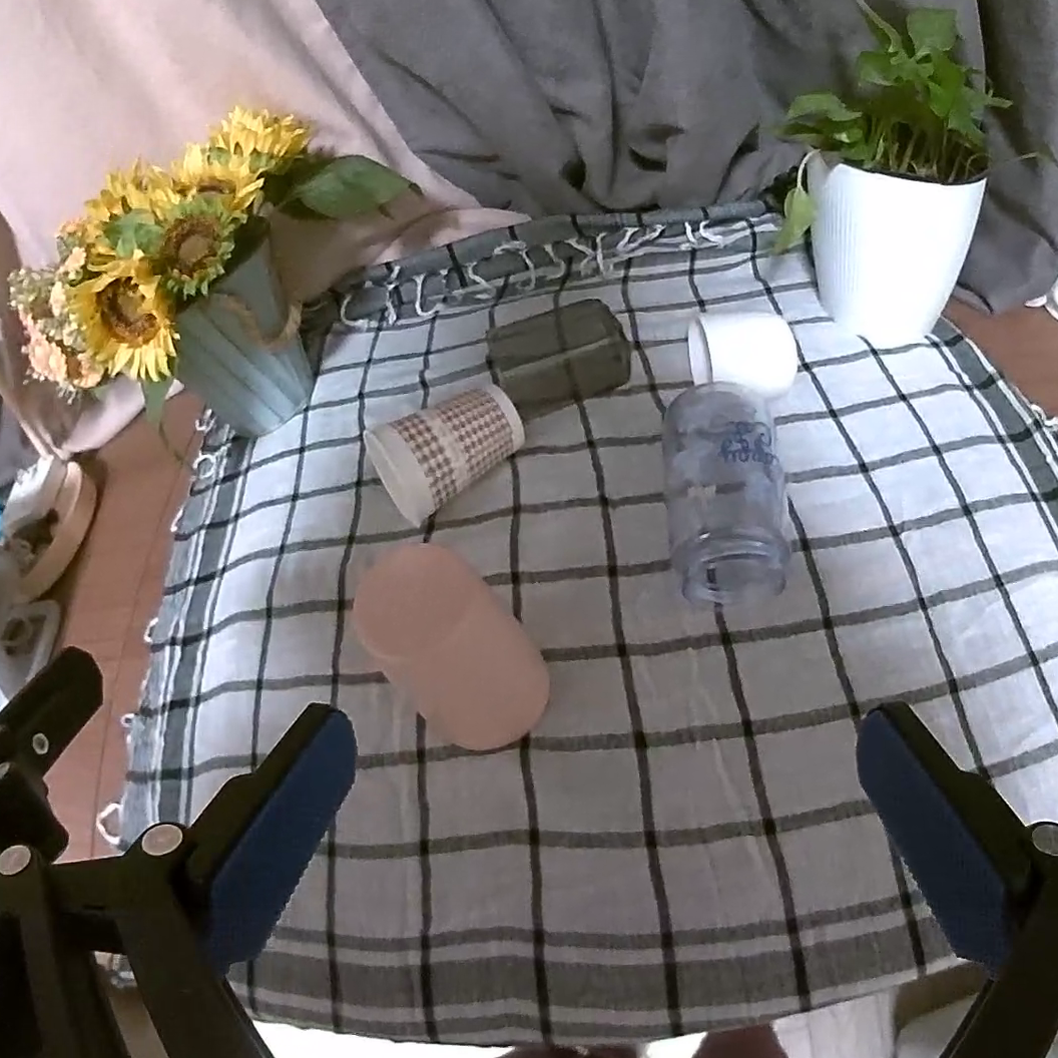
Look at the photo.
Question: If a sonar at the camera pinged, whose echo would come back last, the pink cup seen at 446,644 or the houndstooth paper cup seen at 446,449?
Answer: The houndstooth paper cup

Question: Which of the image's two halves, right or left, should you print if you want the white potted plant in the print?
Answer: Right

Question: If this image had been mistakenly mirrored left-to-right, on which side of the small white cup seen at 741,353 would the pink cup seen at 446,644 appear, left or right?
Answer: Right

Question: Which way would a fan aimed from the pink cup seen at 446,644 at the white potted plant push the air, right or left as seen by the camera?
Answer: Right

Question: If paper is unrolled rightward across the image from beyond both, which of the small white cup seen at 741,353 or the dark tinted cup seen at 561,363 vanishes under it first?
Answer: The dark tinted cup

Question: Using a heat-style depth colormap where near is light and far is dark, would the white potted plant or the pink cup seen at 446,644 be the darker patch? Answer the white potted plant or the pink cup seen at 446,644.
Answer: The white potted plant

